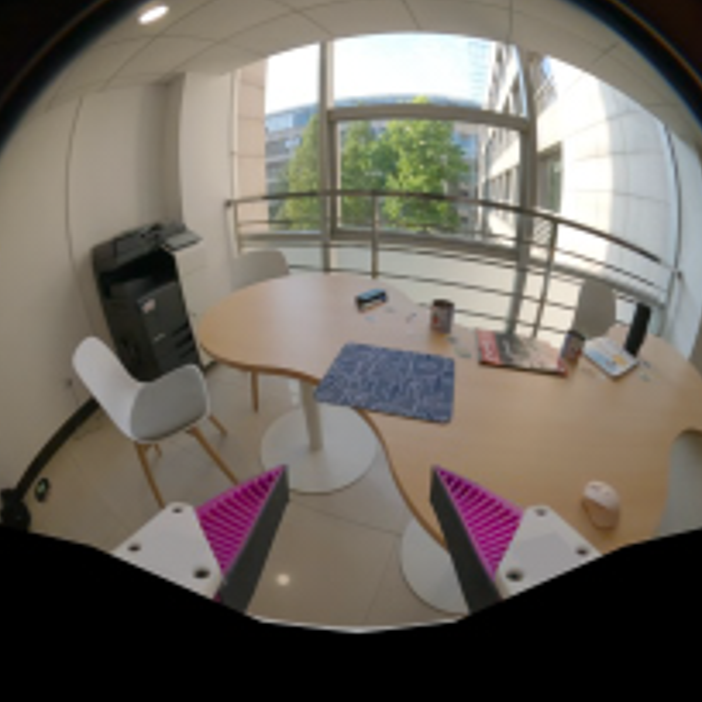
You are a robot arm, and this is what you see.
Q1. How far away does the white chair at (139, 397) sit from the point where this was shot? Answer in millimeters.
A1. 1099 mm.

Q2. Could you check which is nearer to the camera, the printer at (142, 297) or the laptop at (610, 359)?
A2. The laptop.

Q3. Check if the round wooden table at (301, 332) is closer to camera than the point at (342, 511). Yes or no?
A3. Yes.

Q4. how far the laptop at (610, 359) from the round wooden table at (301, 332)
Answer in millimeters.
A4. 1057 mm.

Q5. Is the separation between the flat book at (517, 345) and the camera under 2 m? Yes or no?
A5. Yes.

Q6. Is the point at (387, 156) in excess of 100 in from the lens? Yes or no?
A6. No.

